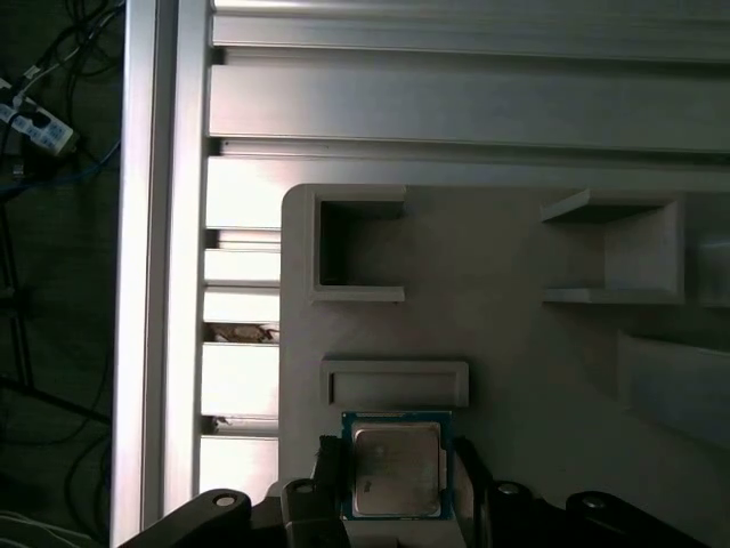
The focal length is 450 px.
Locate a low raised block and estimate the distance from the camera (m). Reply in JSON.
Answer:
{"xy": [394, 383], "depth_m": 0.177}

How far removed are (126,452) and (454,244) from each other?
16.4 centimetres

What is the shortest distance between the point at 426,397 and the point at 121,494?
136 mm

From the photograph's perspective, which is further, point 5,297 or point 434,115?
point 5,297

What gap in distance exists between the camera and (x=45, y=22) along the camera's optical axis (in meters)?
1.037

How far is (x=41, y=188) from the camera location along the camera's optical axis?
103.6cm

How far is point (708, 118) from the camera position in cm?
19.7

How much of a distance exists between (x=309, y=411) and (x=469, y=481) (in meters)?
0.080

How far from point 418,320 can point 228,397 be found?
88 mm

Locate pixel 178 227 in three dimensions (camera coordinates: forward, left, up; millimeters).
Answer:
(194, 80, 23)

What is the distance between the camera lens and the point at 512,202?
188 millimetres

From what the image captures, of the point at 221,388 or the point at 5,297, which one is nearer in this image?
the point at 221,388

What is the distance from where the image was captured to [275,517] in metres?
0.105

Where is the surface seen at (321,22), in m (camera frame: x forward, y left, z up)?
(0.196, 0.019, 0.113)

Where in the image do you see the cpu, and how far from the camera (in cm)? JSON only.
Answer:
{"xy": [396, 466], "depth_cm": 14.9}

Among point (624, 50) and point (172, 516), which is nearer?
point (172, 516)

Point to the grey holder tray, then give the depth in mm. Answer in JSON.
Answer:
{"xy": [513, 331], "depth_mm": 187}

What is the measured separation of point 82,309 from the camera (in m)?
1.036

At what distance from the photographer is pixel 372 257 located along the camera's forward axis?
0.612 ft

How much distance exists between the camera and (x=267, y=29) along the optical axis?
0.195 meters
